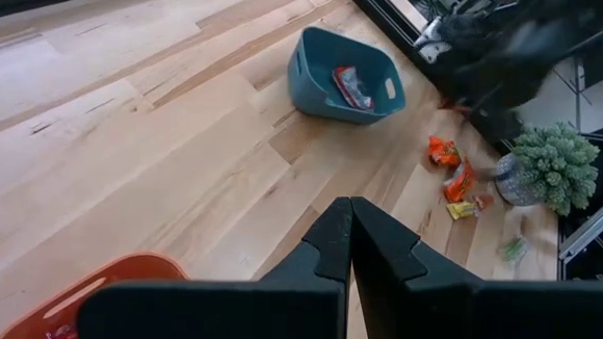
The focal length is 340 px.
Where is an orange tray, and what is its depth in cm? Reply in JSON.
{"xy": [48, 322], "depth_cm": 20.0}
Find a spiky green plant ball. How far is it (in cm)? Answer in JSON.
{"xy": [554, 152], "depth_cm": 50.1}
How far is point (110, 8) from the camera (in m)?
0.352
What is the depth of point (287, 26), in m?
0.494
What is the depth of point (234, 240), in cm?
31.3
